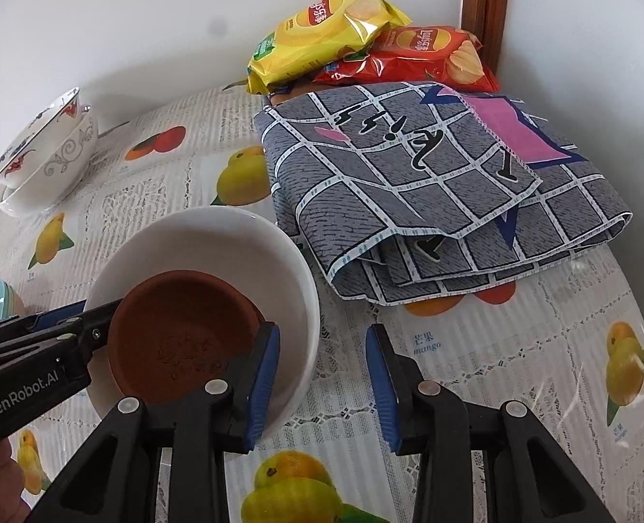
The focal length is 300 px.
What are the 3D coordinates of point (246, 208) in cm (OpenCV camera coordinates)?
(-5.9, -4.1, 22.3)

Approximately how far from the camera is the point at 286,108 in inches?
8.20

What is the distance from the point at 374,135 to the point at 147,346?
0.195 meters

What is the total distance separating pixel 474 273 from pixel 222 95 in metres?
0.368

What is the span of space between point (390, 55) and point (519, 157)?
6.76 inches

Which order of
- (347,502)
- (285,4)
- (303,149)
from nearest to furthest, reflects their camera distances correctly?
(347,502) < (303,149) < (285,4)

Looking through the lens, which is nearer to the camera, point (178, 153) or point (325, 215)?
point (325, 215)

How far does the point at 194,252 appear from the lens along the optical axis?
0.142 metres

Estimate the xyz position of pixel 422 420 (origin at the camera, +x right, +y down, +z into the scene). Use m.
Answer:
(0.025, 0.040, 0.064)

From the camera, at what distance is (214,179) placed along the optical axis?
238 mm

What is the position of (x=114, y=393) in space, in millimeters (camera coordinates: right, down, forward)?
(-95, 61, 102)

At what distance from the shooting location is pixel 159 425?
0.062 meters

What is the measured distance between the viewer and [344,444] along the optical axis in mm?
133

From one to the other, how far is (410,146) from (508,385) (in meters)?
0.172

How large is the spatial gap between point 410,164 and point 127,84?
16.89 inches

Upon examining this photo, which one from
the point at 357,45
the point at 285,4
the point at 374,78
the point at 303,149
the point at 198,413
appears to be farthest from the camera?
the point at 285,4

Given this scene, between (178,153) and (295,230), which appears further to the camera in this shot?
(178,153)

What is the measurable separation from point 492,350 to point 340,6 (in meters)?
0.338

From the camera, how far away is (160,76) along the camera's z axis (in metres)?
0.328

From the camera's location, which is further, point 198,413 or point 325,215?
point 325,215

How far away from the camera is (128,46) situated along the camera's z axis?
0.272 m

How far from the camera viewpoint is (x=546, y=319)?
0.497 ft

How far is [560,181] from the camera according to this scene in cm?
16.4
